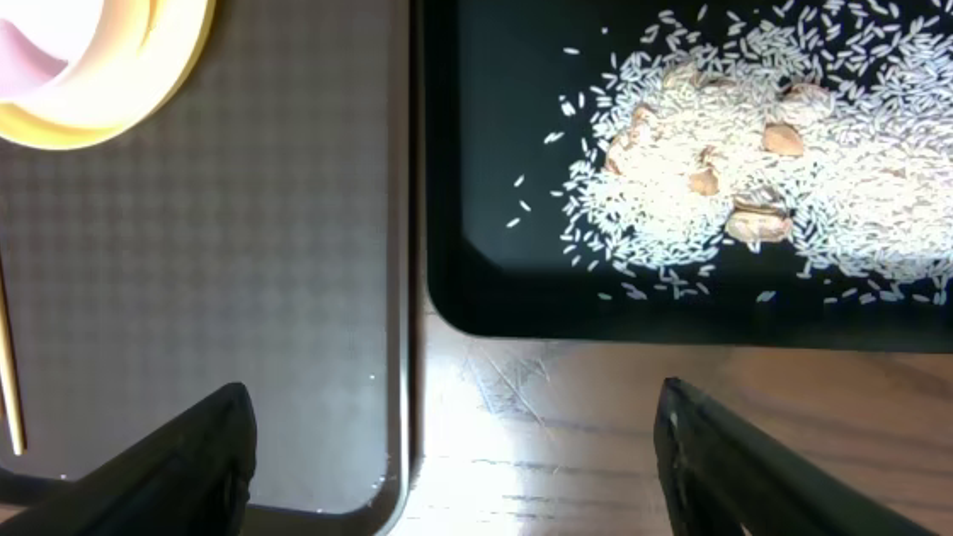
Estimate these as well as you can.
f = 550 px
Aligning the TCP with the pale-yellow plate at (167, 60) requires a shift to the left.
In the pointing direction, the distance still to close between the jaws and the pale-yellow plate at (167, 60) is 0.228m.
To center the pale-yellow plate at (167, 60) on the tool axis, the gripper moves 0.148m to the left and 0.031m up.
